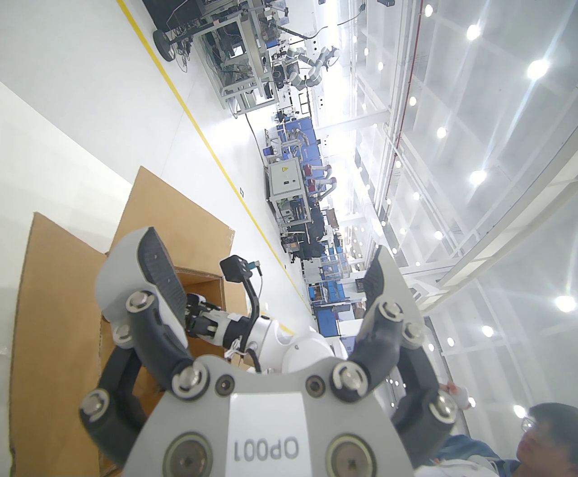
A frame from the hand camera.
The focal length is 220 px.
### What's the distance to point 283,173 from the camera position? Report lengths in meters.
4.76m.

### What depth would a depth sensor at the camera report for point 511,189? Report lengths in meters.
3.84m.

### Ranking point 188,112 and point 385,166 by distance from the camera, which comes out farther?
Point 385,166.

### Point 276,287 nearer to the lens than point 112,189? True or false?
False.

